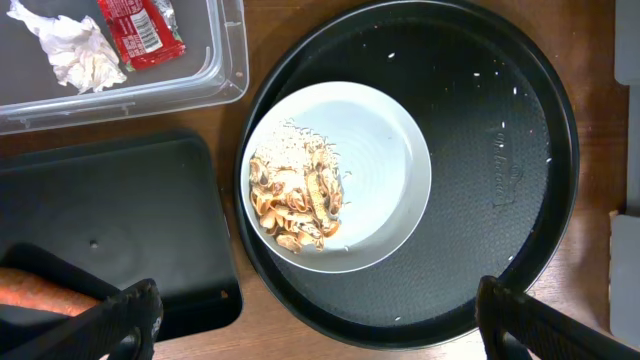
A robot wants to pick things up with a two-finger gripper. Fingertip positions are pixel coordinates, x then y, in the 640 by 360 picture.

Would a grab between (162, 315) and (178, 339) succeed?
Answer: Yes

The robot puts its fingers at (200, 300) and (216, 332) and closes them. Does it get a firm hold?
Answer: Yes

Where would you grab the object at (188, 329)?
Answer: [[201, 339], [220, 292]]

